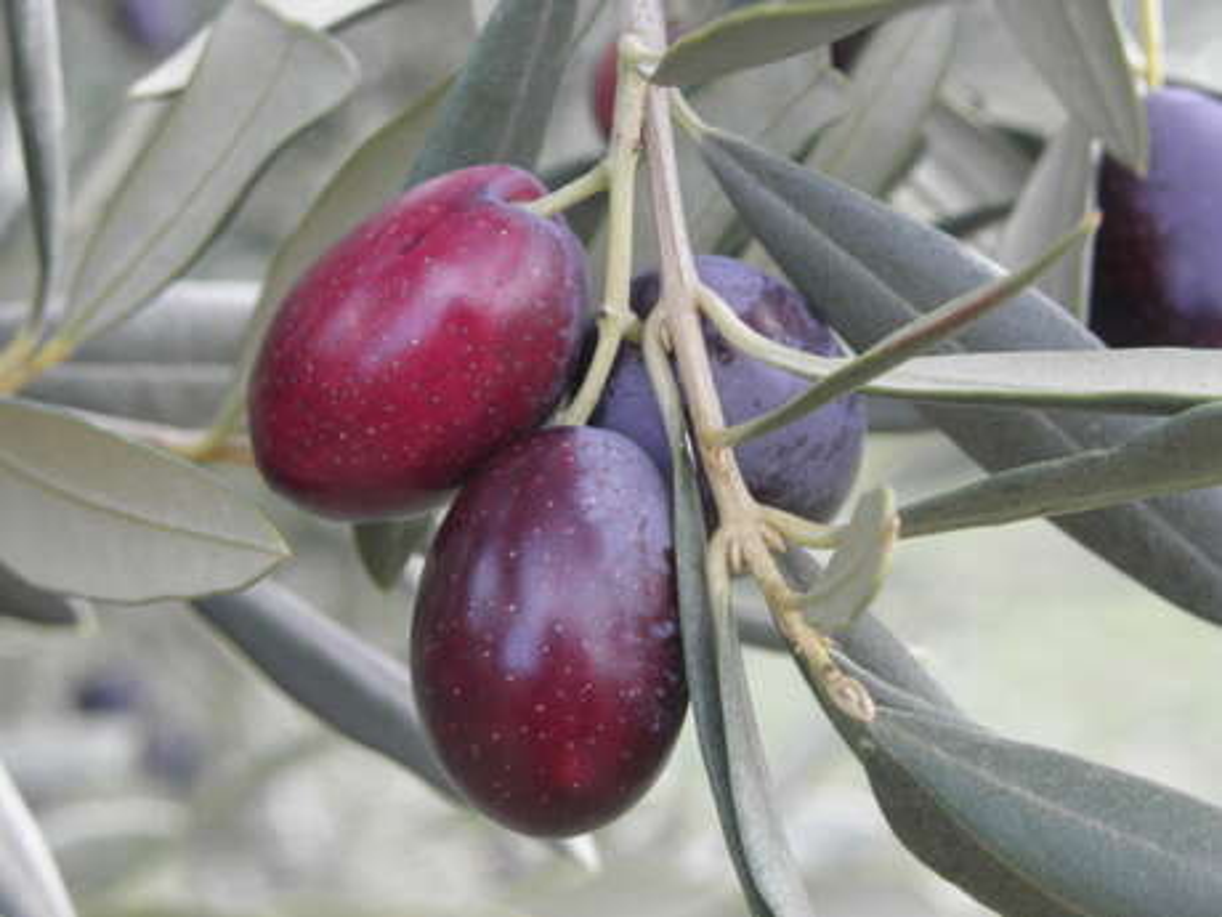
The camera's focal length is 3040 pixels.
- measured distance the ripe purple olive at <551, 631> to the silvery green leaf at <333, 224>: 2 inches
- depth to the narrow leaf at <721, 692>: 6 inches
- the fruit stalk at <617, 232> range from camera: 7 inches
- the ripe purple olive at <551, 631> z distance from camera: 7 inches
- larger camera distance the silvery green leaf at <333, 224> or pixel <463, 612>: the silvery green leaf at <333, 224>
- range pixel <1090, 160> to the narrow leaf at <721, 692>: 3 inches
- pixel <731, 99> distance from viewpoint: 8 inches
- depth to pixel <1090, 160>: 8 inches
